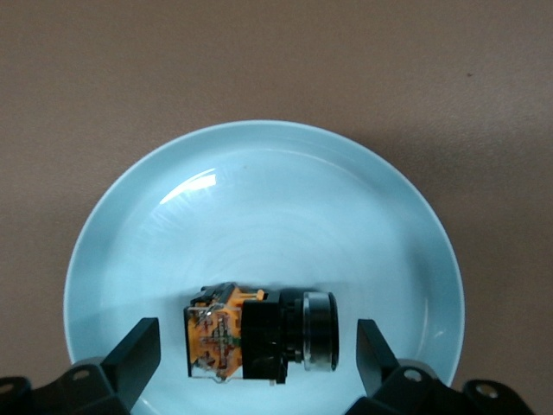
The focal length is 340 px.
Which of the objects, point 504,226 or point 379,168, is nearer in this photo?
point 379,168

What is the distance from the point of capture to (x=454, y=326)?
0.157m

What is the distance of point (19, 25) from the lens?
158mm

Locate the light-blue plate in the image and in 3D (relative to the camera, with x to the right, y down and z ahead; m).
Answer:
[260, 173], at (-0.009, -0.018, 0.157)

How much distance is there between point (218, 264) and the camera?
16.6cm

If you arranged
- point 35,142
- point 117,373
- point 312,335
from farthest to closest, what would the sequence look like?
point 35,142 → point 312,335 → point 117,373

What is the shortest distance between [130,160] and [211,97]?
2.01 inches

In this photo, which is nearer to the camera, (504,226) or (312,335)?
(312,335)

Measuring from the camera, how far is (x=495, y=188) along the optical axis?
0.168 meters

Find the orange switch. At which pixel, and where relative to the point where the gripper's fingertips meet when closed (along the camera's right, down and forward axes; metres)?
(260, 338), offset (0.002, -0.009, -0.024)

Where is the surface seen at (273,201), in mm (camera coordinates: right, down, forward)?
(-3, -5, 161)

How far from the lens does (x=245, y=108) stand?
0.163 meters

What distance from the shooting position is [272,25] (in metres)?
0.158

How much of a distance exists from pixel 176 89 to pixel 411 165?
0.398ft

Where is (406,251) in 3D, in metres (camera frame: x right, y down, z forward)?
(0.061, 0.019, 0.161)

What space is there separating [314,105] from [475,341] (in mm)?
151

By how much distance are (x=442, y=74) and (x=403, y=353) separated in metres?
0.139

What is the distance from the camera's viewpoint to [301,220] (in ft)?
0.532

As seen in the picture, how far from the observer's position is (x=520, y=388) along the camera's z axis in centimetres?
18.1
